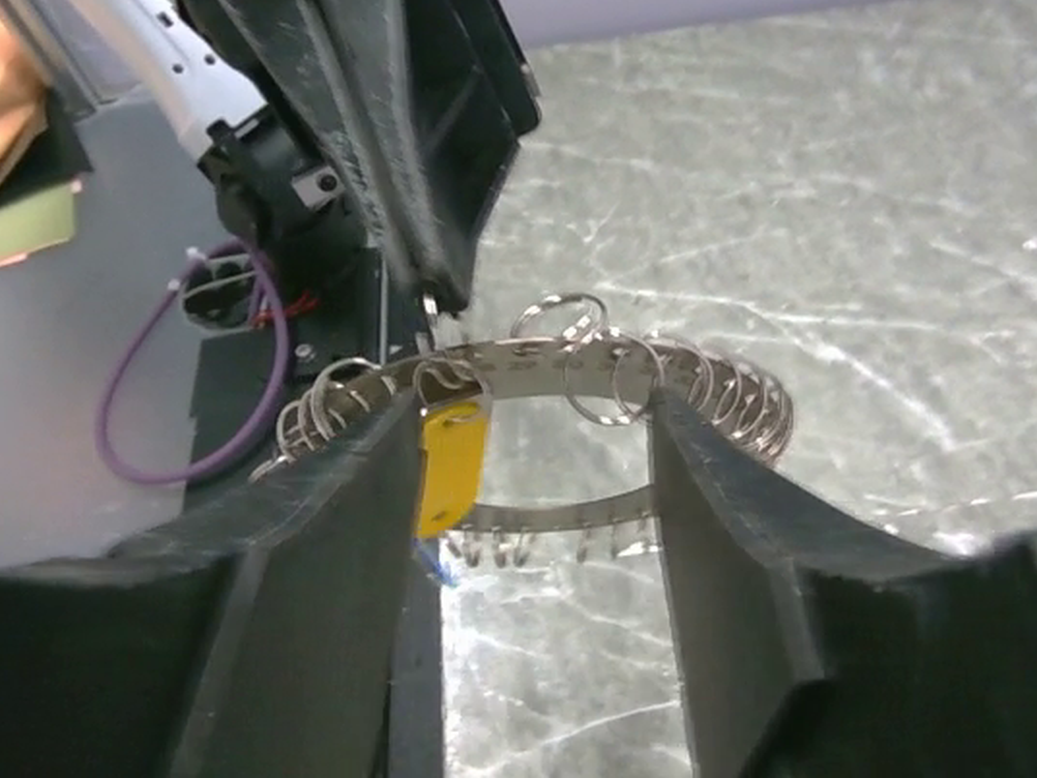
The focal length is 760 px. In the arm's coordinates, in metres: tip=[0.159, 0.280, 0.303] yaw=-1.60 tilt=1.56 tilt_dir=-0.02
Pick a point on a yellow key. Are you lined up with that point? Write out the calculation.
Yellow key: at (453, 430)
Spot straight below the gripper: (599, 721)
Error right in the image ≈ -0.023 m
Error up in the image ≈ 0.012 m
Image right, in the arm's axes = (cos(yaw), sin(yaw)) = (cos(-1.60), sin(-1.60)) = (-0.029, -1.000)
Image up, in the arm's axes = (-sin(yaw), cos(yaw)) = (1.000, -0.029)
Move = error right * image right + error up * image up = -0.023 * (-0.029, -1.000) + 0.012 * (1.000, -0.029) = (0.013, 0.023) m
Target = tip + move = (0.159, 0.280) + (0.013, 0.023) = (0.172, 0.303) m
Length of the move = sqrt(0.013^2 + 0.023^2) = 0.026 m
Lined up (within 0.02 m)? 0.026 >= 0.02, so no
